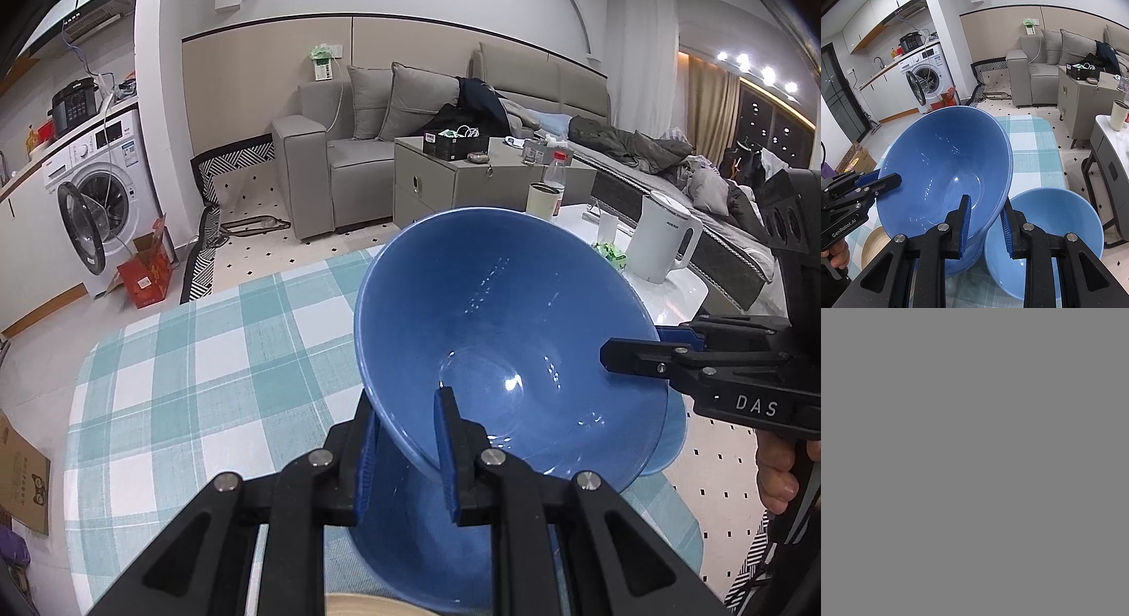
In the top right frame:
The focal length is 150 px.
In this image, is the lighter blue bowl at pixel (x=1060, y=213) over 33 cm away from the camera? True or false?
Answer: False
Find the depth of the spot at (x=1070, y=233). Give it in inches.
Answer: 2.3 in.
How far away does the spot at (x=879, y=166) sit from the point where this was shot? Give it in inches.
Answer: It's roughly 20.8 in from the lens.
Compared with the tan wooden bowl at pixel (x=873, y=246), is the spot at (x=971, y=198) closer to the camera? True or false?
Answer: True
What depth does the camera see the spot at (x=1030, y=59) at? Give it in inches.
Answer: 55.8 in.
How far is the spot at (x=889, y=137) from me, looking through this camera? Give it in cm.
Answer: Estimated at 183.6 cm.
